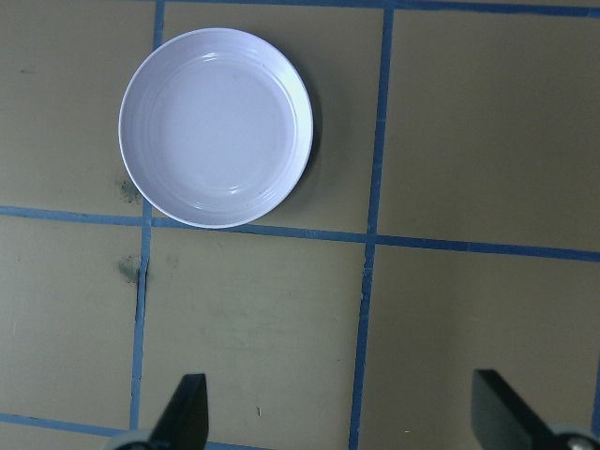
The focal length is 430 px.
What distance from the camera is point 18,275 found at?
19.11 inches

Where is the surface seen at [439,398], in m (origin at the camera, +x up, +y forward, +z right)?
(-0.182, 0.446, 0.138)

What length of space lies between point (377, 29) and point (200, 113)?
0.20m

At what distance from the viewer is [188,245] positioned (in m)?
0.47

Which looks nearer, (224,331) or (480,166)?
(480,166)

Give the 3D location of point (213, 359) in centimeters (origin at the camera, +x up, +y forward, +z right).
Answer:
(-14.8, 46.7, -9.9)

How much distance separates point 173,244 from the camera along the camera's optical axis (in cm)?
46.7

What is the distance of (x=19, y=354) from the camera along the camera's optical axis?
489mm

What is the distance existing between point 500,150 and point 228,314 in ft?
1.07

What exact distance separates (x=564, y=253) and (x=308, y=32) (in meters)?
0.34

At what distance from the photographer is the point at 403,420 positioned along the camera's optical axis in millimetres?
450

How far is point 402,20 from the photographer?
0.44m

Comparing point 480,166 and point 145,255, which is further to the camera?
point 145,255

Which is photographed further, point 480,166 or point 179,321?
point 179,321

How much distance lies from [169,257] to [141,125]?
0.14 m

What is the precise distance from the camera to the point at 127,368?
1.564ft

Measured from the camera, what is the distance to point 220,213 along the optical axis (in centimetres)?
44.9

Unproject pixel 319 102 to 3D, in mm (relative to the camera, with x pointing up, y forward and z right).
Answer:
(124, 448, 14)

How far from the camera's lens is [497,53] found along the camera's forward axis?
0.43 m

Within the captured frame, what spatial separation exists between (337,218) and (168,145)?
19.4cm

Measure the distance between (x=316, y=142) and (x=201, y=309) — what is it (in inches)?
8.51
